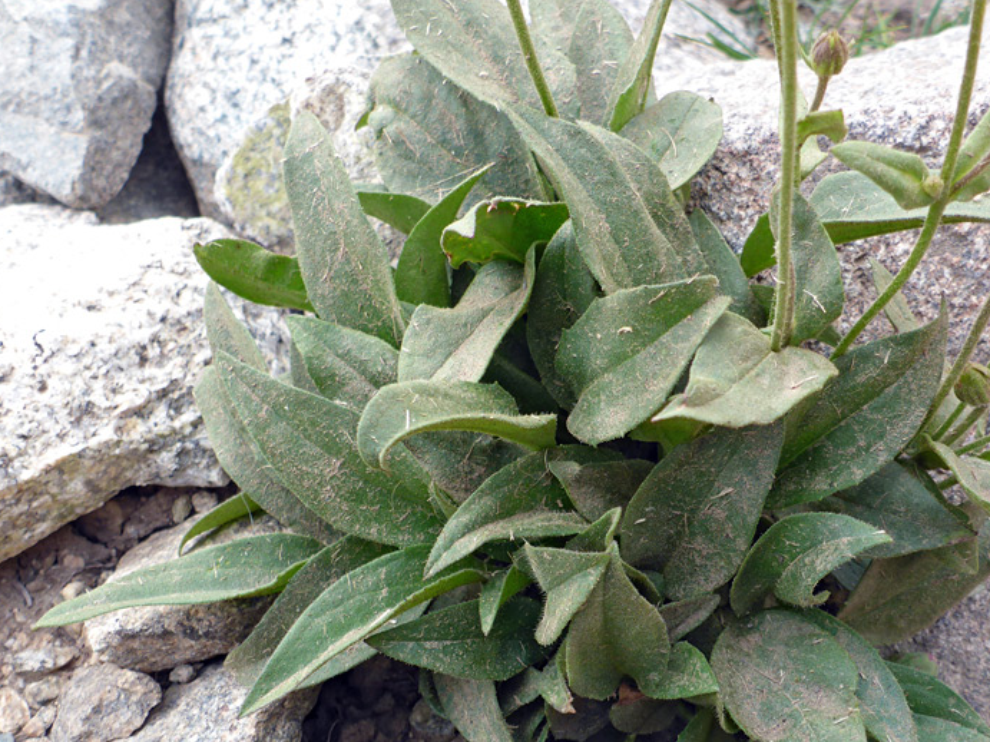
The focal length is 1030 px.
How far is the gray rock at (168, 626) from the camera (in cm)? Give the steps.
Opposite edges: (84, 645), (272, 598)
Actual size ≈ 6.9 cm
Apparent size = √((272 − 84)² + (645 − 598)²) = 194 px
Depth = focal length × actual size ÷ apparent size = 1030 × 6.9 ÷ 194 = 36.6 cm
